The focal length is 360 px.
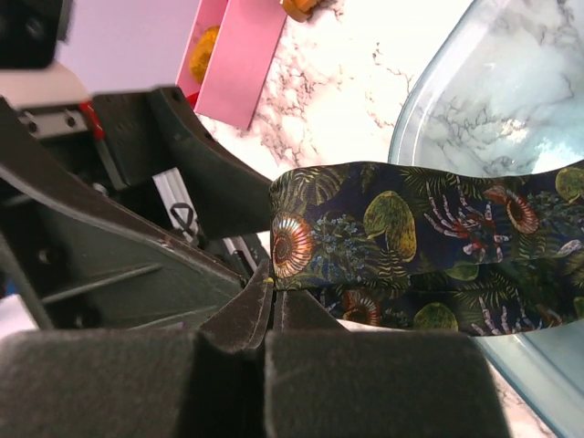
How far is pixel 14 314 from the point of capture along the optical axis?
0.343 metres

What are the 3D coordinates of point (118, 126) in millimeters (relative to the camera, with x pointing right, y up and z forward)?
(-94, 50, 190)

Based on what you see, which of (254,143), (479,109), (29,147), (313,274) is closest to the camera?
(313,274)

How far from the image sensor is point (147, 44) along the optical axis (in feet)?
1.589

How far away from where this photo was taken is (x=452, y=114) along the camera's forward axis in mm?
252

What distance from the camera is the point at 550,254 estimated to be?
13.0 centimetres

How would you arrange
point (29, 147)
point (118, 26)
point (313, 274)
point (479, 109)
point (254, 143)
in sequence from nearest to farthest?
point (313, 274) → point (29, 147) → point (479, 109) → point (254, 143) → point (118, 26)

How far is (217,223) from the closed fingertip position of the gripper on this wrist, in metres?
0.092

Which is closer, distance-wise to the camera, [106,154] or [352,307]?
[352,307]

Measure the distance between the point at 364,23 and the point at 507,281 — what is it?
267 mm

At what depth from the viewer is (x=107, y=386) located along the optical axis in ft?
0.101

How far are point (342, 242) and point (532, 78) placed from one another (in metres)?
0.197

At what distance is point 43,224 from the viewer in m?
0.139

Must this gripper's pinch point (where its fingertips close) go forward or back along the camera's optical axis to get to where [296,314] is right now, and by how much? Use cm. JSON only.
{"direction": "back", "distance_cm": 6.0}

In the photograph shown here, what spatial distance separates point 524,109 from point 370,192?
17.1cm

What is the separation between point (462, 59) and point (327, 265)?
0.733ft

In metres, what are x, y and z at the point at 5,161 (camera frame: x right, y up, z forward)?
(-0.098, 0.020, 0.120)

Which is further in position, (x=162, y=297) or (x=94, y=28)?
(x=94, y=28)

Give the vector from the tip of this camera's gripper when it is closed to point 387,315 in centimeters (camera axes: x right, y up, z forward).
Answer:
(4.5, -2.0, 0.1)

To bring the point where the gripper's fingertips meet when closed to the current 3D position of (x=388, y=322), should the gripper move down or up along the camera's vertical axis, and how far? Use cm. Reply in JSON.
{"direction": "down", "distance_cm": 2.3}

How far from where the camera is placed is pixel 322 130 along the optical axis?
1.124 ft

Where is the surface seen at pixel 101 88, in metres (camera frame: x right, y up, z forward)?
(-0.269, 0.185, 0.495)

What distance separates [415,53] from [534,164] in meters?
0.129

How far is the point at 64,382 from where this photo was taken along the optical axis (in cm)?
3.1

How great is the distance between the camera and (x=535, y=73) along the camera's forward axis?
0.713 feet

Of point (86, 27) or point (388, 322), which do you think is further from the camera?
point (86, 27)

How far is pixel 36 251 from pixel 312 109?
278mm
